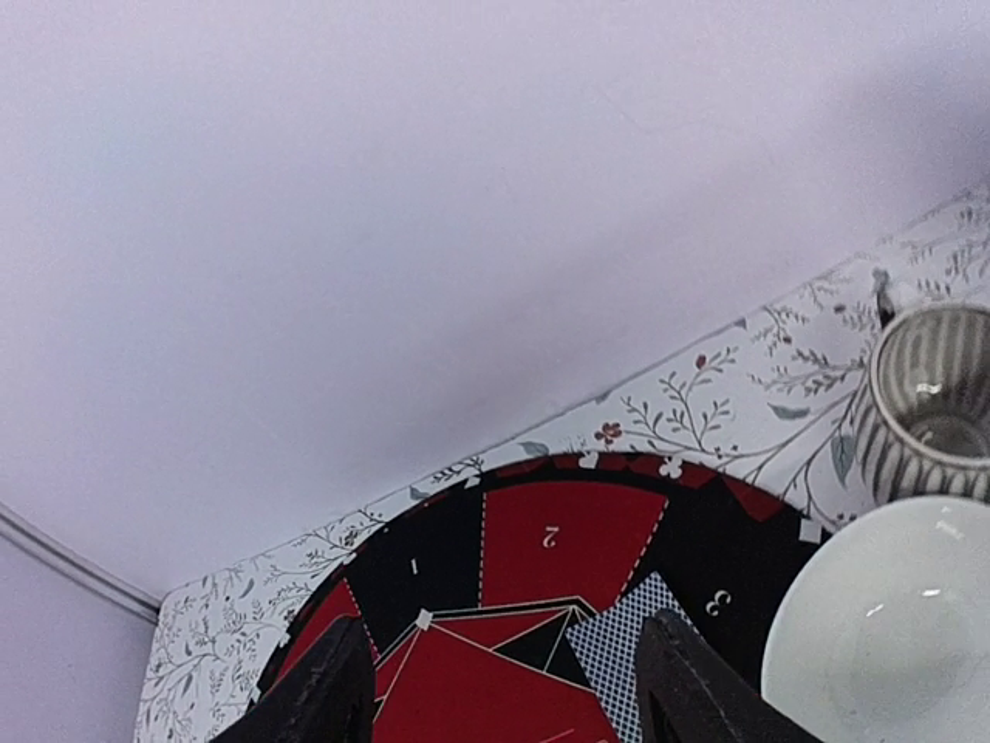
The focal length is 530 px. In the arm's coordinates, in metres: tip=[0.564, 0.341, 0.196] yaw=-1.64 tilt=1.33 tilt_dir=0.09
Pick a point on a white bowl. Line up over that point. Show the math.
White bowl: at (877, 643)
Spot straight below the gripper: (715, 720)
Gap right in the image ≈ 0.079 m
Gap up in the image ≈ 0.004 m
Image right, in the arm's axes = (cos(yaw), sin(yaw)) = (cos(-1.64), sin(-1.64)) = (-0.069, -0.998)
Image up, in the arm's axes = (-sin(yaw), cos(yaw)) = (0.998, -0.069)
Move = gap right * image right + gap up * image up = 0.079 * (-0.069, -0.998) + 0.004 * (0.998, -0.069) = (-0.001, -0.079) m
New position = tip + move = (0.564, 0.341) + (-0.001, -0.079) = (0.563, 0.262) m
Distance to move = sqrt((-0.001)^2 + (-0.079)^2) = 0.079 m
Lined up before moving (within 0.02 m)? 0.079 >= 0.02, so no
